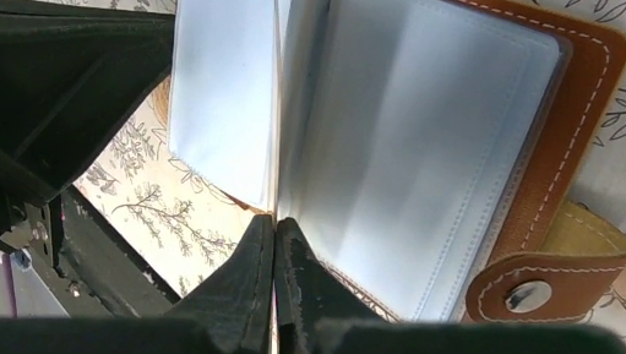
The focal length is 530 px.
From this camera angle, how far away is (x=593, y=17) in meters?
0.120

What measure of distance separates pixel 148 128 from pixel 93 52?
0.279ft

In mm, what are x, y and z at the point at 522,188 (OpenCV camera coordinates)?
(52, 3, 135)

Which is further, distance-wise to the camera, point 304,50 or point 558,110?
point 304,50

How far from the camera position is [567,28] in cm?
12.2

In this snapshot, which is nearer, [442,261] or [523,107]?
[523,107]

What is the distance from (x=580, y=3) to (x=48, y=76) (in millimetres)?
156

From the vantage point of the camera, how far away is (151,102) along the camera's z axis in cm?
24.7

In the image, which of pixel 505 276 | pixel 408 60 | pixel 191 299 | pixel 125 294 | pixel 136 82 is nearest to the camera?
pixel 191 299

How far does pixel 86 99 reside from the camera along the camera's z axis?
182mm

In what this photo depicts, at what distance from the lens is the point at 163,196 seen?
0.874ft

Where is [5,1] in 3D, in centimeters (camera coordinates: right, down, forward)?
(-10.4, -5.9, 17.0)

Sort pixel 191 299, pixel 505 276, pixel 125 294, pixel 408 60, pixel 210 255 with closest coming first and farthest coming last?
1. pixel 191 299
2. pixel 505 276
3. pixel 408 60
4. pixel 210 255
5. pixel 125 294

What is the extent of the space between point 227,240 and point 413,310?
0.108 meters

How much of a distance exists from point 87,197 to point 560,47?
0.957 feet

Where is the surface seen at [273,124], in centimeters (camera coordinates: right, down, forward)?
(-1.3, -1.7, 17.1)

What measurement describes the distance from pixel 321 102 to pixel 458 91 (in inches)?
1.75

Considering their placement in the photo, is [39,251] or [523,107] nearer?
[523,107]

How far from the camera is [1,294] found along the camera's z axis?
0.495m

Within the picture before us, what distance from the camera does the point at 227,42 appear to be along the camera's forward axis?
0.170 meters

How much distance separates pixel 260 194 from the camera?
0.184 meters

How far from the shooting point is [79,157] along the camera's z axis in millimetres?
192

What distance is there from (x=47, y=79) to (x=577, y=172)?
16.0 cm
